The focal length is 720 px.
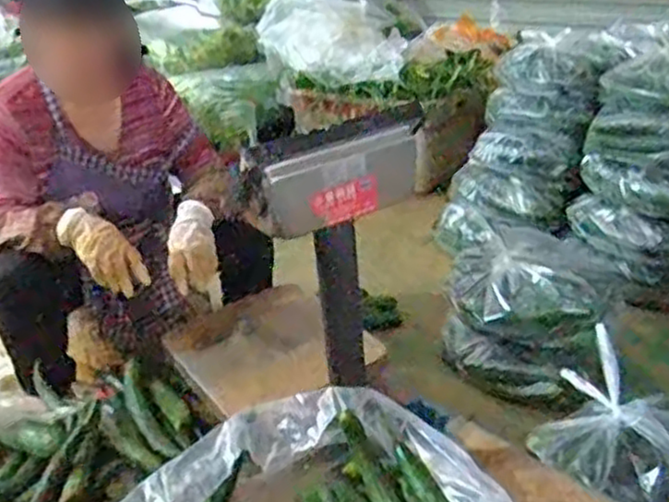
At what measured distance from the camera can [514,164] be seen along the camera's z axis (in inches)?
80.76

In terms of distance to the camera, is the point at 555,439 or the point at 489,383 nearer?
the point at 555,439

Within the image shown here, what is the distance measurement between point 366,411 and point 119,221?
822 millimetres

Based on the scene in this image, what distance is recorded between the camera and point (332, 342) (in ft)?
3.337

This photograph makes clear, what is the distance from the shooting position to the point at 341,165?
33.34 inches

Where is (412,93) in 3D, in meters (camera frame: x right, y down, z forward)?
(0.271, -0.549, 2.508)

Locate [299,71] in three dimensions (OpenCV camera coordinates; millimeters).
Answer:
(-128, -659, 2650)

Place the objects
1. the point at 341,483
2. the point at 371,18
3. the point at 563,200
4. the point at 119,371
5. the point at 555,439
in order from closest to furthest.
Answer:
the point at 341,483
the point at 555,439
the point at 119,371
the point at 563,200
the point at 371,18

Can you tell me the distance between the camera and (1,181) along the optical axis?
1.353 metres

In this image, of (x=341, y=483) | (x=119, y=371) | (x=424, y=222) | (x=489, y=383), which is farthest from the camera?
(x=424, y=222)

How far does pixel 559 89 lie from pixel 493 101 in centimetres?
24.7

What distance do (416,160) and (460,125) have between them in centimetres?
21.5

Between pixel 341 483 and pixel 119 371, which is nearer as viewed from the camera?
pixel 341 483

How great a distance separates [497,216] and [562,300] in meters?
0.653

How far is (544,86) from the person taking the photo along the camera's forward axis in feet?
6.383

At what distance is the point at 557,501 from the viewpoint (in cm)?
103.4

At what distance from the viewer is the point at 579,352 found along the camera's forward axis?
1404 millimetres

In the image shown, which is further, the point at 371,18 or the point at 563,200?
the point at 371,18

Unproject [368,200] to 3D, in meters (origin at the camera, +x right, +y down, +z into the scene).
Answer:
(0.042, -0.062, 0.891)

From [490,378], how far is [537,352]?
12.4 centimetres

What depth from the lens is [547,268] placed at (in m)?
1.482

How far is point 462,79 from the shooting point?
2529 mm

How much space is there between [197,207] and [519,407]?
2.536 ft
